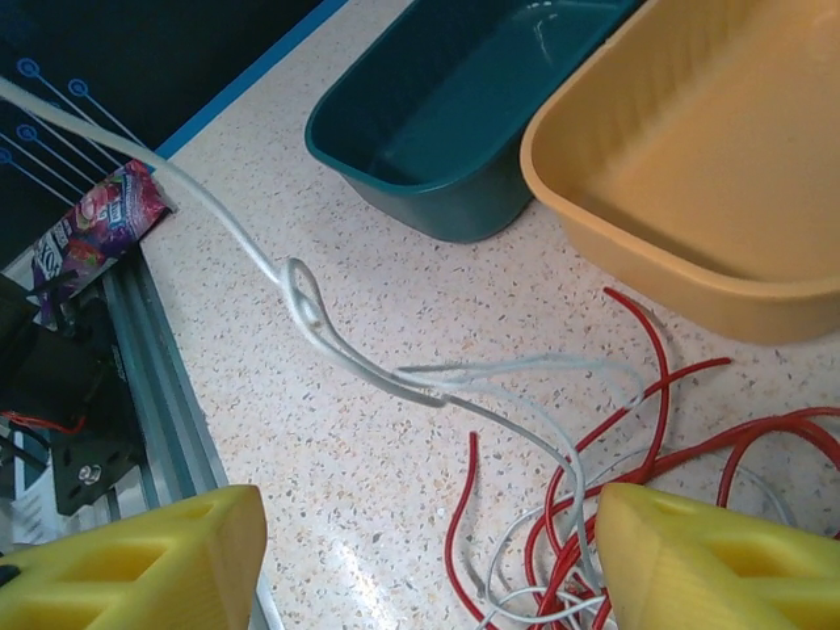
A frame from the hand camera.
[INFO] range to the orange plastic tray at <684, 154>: 0.28 m
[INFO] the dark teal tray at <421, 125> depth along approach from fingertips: 0.35 m
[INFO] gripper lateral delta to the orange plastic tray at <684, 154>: 0.14 m right
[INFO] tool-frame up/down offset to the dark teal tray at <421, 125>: 0.03 m up
